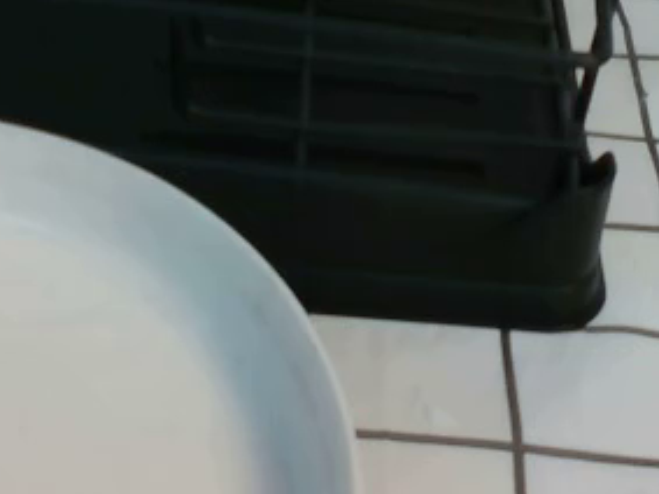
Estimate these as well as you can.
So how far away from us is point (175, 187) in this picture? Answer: 33.9 cm
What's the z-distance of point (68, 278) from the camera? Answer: 32.2 cm
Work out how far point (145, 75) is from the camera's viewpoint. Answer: 39.4 cm
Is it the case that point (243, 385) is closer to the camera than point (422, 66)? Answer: yep
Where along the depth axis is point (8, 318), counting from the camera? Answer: 31.7 cm
